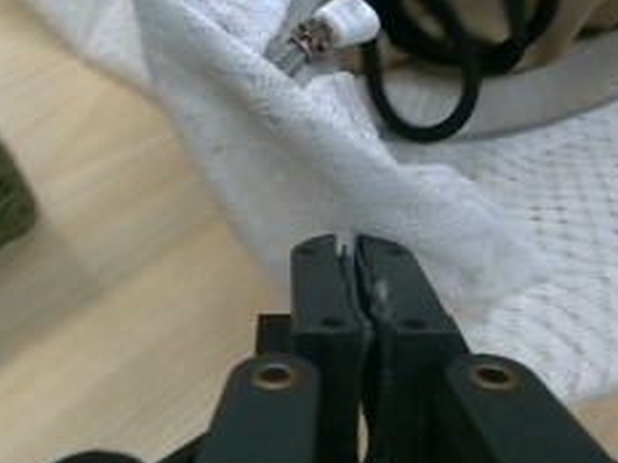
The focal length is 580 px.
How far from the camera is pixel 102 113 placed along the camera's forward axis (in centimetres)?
20.9

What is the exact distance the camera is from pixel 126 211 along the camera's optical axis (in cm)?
18.2

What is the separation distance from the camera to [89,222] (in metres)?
0.18

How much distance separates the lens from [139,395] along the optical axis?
0.474ft

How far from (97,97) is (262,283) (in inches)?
4.08

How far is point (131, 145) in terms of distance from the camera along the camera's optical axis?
0.654ft

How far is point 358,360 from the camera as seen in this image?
0.254 feet

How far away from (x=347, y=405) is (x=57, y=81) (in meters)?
0.19

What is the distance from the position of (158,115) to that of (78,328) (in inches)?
3.45

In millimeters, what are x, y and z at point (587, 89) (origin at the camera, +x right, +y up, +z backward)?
(103, 53, -216)

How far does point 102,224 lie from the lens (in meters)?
0.18

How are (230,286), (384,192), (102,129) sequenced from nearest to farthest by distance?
(384,192) → (230,286) → (102,129)

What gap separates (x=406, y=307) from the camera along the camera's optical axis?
83 mm

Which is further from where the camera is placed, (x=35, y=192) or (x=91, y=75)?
(x=91, y=75)

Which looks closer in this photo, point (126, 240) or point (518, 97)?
point (126, 240)

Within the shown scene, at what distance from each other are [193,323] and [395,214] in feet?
0.25

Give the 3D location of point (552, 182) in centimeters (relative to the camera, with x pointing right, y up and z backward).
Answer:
(7.8, 1.6, -18.6)

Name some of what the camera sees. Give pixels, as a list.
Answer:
- black cord [443, 46]
